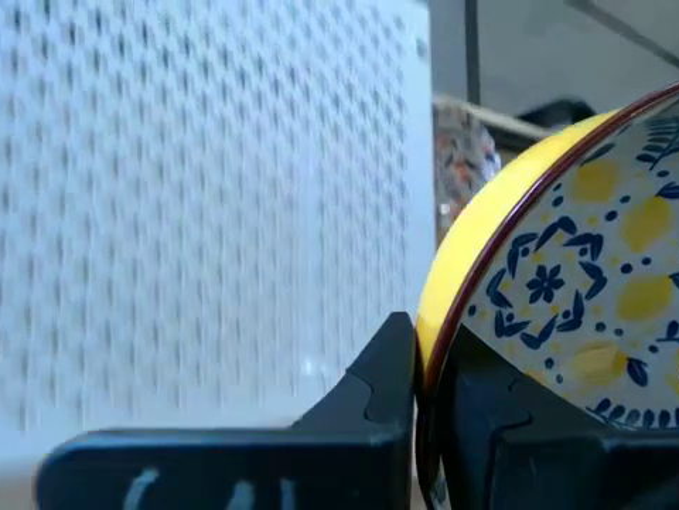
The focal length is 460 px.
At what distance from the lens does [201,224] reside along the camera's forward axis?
0.197 m

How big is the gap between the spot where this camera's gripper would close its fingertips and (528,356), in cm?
4.9

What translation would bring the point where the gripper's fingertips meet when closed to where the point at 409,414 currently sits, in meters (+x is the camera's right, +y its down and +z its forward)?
(-0.012, 0.002, -0.046)

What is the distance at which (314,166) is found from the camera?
0.226 metres

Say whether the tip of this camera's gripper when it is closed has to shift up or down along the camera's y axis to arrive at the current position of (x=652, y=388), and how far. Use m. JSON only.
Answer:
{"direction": "down", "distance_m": 0.025}

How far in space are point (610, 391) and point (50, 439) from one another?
191mm

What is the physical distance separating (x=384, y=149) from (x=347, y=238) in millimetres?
55

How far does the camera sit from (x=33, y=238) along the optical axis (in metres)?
0.169

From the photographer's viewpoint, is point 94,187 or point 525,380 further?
point 94,187

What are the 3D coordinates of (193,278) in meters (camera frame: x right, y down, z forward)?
(-0.059, 0.010, 0.193)

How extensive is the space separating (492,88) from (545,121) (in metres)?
1.409

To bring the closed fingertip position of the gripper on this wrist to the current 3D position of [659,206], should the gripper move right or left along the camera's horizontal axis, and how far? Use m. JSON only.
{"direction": "right", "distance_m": 0.075}

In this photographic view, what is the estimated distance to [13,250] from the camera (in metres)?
0.166

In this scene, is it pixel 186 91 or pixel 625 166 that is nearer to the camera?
pixel 625 166

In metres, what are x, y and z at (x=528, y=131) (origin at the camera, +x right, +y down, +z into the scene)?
(0.230, -0.151, 0.538)

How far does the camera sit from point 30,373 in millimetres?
165

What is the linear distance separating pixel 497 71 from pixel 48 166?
201.3 centimetres

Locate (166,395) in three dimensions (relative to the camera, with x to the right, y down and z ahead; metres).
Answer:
(-0.067, 0.055, 0.185)

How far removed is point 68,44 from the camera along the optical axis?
0.588 ft

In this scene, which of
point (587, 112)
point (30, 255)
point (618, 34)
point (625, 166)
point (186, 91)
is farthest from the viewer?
point (618, 34)

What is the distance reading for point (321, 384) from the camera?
0.712ft

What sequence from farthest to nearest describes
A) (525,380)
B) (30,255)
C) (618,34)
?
(618,34)
(30,255)
(525,380)

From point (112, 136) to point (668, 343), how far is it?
0.214 m

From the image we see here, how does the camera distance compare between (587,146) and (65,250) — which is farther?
(65,250)

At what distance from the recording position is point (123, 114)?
186mm

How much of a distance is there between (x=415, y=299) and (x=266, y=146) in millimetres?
110

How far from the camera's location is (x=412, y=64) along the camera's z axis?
0.260 m
